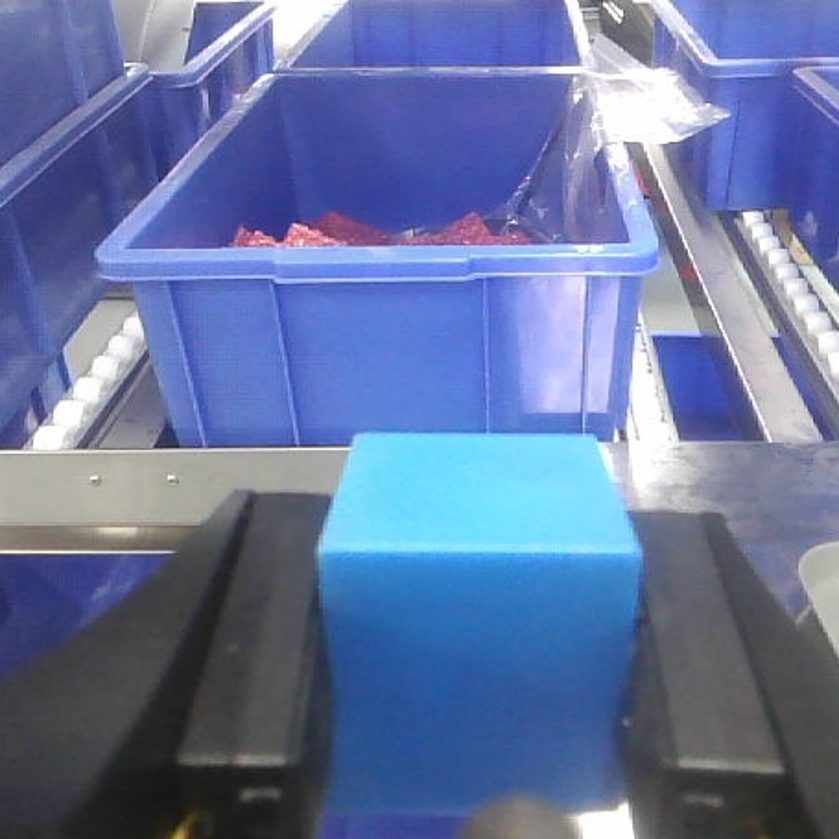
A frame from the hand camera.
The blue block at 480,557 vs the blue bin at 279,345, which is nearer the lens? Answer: The blue block.
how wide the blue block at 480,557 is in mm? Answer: 33mm.
